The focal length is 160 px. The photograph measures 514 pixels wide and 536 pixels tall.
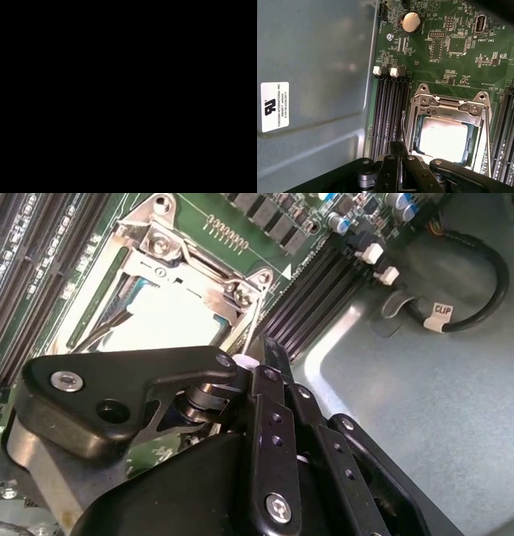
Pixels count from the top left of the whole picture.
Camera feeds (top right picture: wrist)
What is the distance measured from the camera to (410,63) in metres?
0.172

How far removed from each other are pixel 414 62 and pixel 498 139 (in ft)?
0.352

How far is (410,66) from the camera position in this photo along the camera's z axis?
0.565 feet

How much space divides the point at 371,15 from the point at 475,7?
103 mm

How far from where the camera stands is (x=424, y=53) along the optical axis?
6.50 inches

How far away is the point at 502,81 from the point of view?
0.455 ft

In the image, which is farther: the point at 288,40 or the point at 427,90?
the point at 427,90

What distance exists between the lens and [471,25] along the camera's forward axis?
14.6 cm

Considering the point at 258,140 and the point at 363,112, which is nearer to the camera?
the point at 258,140

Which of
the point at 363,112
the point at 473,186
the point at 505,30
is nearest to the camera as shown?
the point at 473,186

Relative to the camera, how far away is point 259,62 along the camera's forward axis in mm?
85

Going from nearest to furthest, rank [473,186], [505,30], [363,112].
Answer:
[473,186] < [505,30] < [363,112]

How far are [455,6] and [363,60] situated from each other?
105 mm

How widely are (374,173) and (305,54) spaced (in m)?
0.094

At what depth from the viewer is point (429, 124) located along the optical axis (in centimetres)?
16.0

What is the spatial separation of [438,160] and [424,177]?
2.6 cm

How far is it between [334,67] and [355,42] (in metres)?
0.037

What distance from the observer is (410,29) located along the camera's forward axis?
163 mm

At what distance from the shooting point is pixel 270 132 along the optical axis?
9.7cm

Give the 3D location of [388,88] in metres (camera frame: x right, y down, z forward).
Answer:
(0.003, -0.011, 0.180)

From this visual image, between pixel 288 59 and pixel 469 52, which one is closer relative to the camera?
pixel 288 59

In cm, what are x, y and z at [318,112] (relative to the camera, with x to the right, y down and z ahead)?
(-5.5, 1.1, 12.9)

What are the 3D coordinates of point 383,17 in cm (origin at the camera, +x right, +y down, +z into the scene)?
(-0.3, -9.2, 18.0)
